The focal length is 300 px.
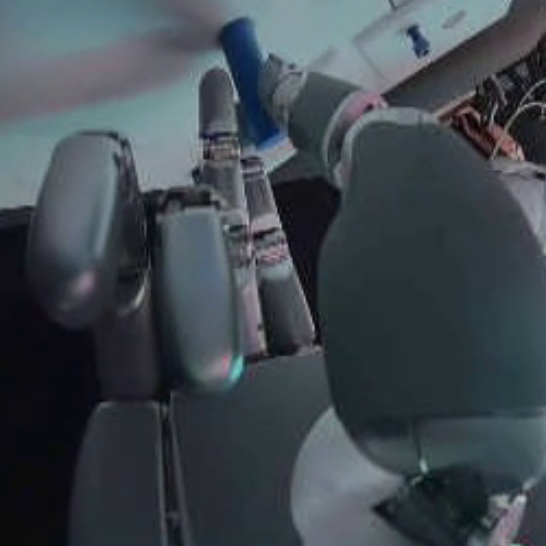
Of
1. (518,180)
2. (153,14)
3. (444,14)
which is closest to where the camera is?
(153,14)

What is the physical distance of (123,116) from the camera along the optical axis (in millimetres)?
151

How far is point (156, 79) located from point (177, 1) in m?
0.046

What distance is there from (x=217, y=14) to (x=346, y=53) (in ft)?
0.376

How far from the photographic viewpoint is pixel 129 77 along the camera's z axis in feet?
0.411

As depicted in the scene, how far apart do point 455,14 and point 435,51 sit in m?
0.066

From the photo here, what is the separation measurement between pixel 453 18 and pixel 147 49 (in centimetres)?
24.2

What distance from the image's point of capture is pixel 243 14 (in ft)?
0.385

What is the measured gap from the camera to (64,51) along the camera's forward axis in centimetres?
9.1

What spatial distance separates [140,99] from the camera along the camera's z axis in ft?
0.476

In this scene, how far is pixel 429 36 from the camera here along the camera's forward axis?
0.196 metres

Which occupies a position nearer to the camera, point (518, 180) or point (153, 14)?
point (153, 14)

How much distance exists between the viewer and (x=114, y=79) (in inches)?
4.78

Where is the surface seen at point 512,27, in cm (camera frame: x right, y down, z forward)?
(32.5, -25.2, 25.0)

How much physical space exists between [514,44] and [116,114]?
0.575m

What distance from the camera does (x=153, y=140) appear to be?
193 mm

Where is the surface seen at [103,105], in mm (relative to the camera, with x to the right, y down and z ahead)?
(-93, -65, 134)

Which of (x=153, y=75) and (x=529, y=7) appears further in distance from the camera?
(x=529, y=7)

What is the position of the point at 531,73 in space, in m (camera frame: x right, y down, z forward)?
(0.680, -0.385, 0.496)

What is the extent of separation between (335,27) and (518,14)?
299 mm

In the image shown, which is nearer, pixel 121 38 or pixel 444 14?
pixel 121 38

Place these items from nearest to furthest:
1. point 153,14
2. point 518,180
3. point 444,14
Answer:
point 153,14, point 444,14, point 518,180

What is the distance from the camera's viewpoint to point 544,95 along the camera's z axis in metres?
0.490
